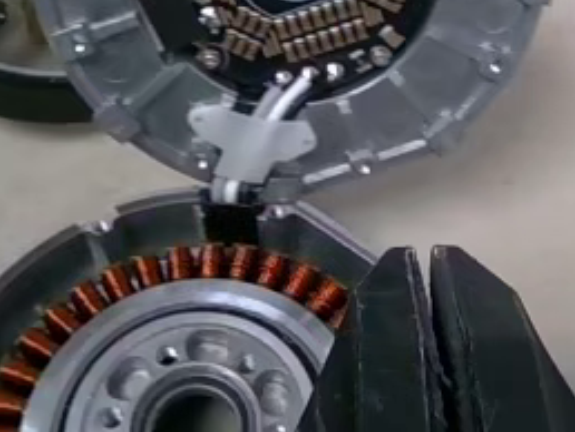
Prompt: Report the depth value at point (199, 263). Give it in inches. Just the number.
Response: 6.3

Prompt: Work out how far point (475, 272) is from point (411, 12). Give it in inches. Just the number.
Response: 2.8

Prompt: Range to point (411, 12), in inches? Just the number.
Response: 5.8

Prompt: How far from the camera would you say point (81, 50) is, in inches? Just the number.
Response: 5.5

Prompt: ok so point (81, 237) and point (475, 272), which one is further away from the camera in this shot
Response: point (81, 237)

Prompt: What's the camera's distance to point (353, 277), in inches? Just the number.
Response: 6.1

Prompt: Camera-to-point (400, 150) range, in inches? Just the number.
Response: 6.1

